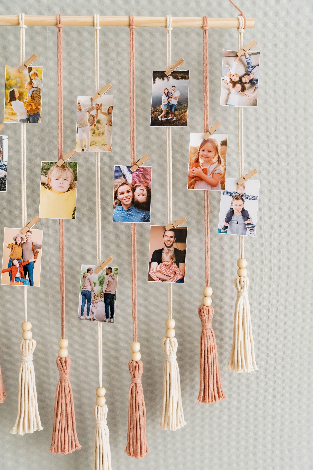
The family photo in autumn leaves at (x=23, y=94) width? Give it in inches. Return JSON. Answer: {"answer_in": 1.9}
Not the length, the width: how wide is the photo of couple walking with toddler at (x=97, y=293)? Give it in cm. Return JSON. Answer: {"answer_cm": 5.0}
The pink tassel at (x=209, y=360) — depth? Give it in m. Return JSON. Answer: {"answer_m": 0.681}
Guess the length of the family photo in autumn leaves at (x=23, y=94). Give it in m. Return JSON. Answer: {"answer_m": 0.075}
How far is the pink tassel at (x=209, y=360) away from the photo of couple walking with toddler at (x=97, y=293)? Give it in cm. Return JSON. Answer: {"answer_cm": 18.3}
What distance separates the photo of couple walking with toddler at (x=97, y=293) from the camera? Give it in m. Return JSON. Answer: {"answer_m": 0.681}
